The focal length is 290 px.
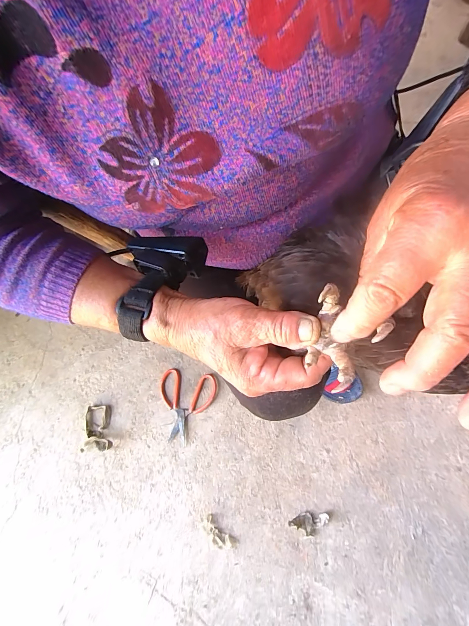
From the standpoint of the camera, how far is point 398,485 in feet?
2.049

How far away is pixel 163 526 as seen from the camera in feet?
2.054

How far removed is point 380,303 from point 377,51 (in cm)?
14.7

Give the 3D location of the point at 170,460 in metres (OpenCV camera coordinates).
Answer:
(-0.147, 0.335, 0.671)

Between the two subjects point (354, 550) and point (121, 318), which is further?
point (354, 550)

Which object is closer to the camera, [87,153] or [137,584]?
[87,153]

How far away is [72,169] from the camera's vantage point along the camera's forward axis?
18.5cm

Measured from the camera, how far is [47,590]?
23.67 inches

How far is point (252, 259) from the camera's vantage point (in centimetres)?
32.9

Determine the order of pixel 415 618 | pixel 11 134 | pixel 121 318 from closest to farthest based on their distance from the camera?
pixel 11 134 → pixel 121 318 → pixel 415 618

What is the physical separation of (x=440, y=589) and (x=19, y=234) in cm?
87.8

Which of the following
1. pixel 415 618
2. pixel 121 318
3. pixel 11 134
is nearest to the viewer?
pixel 11 134

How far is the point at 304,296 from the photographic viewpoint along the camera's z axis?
25.4 cm

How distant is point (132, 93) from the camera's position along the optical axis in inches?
6.26

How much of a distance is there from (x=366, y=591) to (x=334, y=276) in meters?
0.670

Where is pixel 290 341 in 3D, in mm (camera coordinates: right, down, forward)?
(37, 19, 195)

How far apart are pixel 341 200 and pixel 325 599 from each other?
2.366 ft

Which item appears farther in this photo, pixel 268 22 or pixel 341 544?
pixel 341 544

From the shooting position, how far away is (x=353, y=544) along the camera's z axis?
1.947 ft

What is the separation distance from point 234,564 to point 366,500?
0.989 feet

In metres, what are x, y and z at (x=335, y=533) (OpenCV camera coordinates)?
(0.207, 0.450, 0.604)

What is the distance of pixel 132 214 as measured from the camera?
219 millimetres

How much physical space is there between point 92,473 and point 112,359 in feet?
0.853
